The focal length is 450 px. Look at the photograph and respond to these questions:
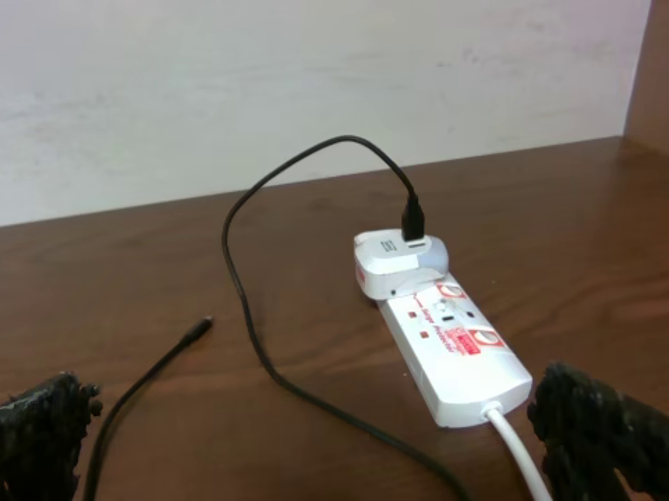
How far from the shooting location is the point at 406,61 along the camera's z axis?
576 mm

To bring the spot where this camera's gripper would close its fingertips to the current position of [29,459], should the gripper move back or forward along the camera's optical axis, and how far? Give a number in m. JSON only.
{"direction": "back", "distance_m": 0.023}

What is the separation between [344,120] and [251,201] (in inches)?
6.37

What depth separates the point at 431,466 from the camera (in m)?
0.26

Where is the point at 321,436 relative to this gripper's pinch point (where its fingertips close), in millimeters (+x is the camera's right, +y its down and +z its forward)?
(-1, 82, 190)

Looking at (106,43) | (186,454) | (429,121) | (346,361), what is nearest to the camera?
(186,454)

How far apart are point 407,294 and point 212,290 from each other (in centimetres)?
18.5

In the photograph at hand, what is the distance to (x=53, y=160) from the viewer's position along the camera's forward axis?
53.7cm

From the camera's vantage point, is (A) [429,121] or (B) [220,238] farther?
(A) [429,121]

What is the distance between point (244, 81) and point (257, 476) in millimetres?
443

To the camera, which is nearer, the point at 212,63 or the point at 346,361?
the point at 346,361

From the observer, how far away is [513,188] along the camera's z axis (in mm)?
573

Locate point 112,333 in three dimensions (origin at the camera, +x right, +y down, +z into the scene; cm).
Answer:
(-19.3, 7.2, 37.8)

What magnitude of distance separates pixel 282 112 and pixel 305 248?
200 mm

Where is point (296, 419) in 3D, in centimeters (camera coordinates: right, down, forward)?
(-2.6, 11.1, 29.5)

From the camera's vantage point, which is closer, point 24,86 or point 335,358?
point 335,358

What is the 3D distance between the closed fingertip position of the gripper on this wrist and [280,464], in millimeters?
199

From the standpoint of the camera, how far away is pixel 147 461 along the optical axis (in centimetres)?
27.3

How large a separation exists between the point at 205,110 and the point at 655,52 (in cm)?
58.8

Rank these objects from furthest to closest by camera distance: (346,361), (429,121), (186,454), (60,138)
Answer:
1. (429,121)
2. (60,138)
3. (346,361)
4. (186,454)

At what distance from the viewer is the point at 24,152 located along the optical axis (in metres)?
0.53

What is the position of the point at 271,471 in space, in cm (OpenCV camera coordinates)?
(-3.8, 13.1, 26.5)

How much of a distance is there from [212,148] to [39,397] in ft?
1.74

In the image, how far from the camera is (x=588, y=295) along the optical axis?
39.1 centimetres

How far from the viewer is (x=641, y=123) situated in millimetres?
660

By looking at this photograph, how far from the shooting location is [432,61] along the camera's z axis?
0.58 meters

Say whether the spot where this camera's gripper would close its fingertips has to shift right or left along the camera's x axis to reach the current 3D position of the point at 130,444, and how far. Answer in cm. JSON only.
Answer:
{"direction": "left", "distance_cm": 12.5}
